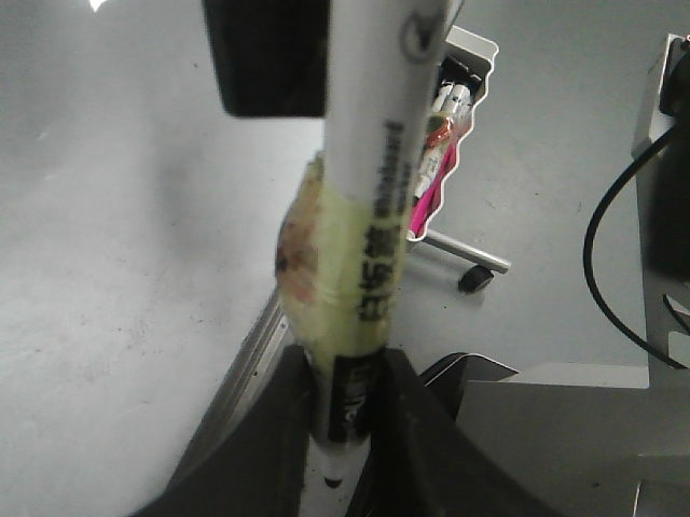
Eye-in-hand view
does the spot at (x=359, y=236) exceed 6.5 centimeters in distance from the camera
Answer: yes
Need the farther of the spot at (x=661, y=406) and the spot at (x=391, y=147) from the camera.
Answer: The spot at (x=661, y=406), it's more distant.
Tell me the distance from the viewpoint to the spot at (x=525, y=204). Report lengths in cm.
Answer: Approximately 105.0 centimeters.
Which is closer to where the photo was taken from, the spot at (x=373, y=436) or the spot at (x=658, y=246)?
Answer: The nearer one is the spot at (x=373, y=436).
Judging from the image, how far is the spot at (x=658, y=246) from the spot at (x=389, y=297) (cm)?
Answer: Somewhere around 39.5 centimeters.
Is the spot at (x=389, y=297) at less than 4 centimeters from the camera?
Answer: no
